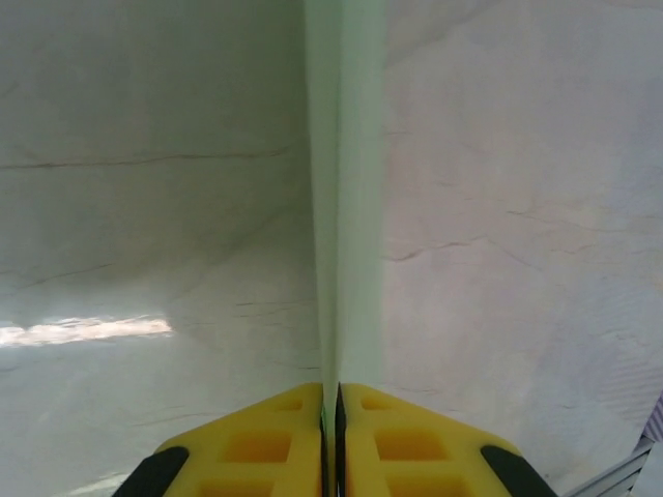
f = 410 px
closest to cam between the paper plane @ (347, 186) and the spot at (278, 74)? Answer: the spot at (278, 74)
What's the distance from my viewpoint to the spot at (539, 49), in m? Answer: 0.167 m
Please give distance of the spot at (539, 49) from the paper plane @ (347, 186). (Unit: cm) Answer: 10.5 cm
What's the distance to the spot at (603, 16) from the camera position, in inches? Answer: 7.1 in
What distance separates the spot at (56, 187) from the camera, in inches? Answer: 3.8 in
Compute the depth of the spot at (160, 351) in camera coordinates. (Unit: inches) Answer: 4.9 in
